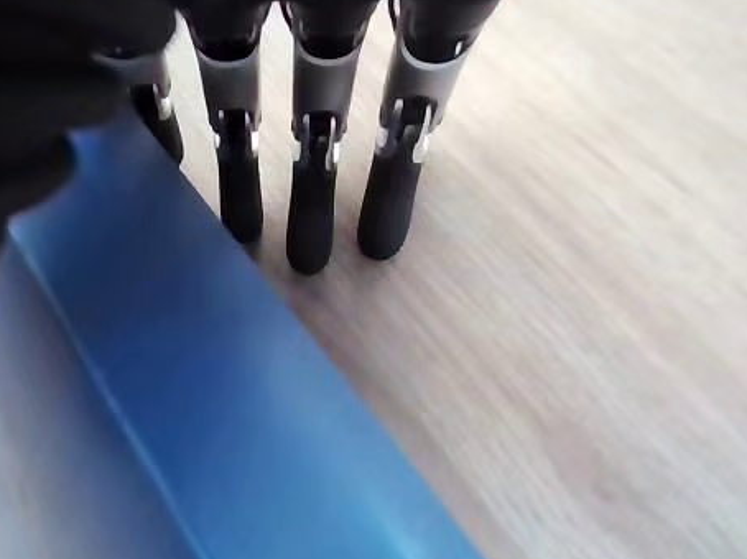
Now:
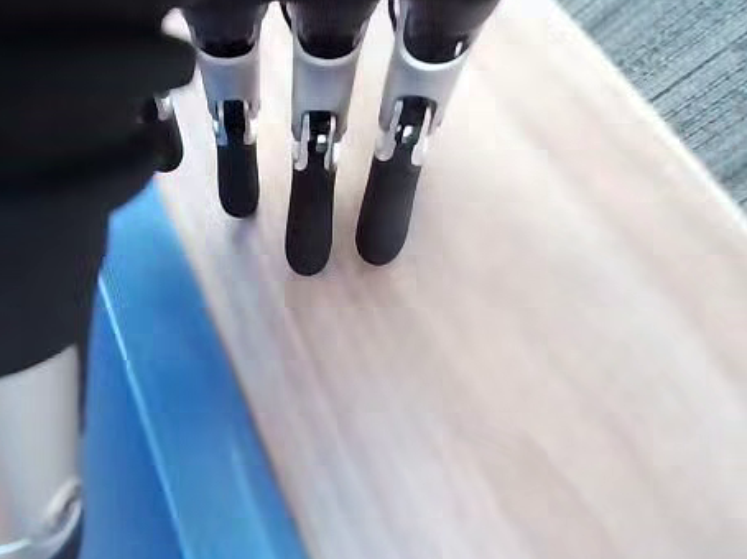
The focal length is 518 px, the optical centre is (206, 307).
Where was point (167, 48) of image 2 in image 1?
on the gripper
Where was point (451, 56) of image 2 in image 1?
on the gripper
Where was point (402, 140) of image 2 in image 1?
on the gripper
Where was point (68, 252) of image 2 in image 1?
on the gripper
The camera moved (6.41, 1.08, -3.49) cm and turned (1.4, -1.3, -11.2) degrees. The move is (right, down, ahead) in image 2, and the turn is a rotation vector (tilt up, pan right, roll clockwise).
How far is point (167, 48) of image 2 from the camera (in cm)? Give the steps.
Match in image 1: it moves with the camera, so can't triangulate
Estimated depth ≈ 6.1 cm
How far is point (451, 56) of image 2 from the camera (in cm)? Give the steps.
Match in image 1: it moves with the camera, so can't triangulate
Estimated depth ≈ 11.1 cm
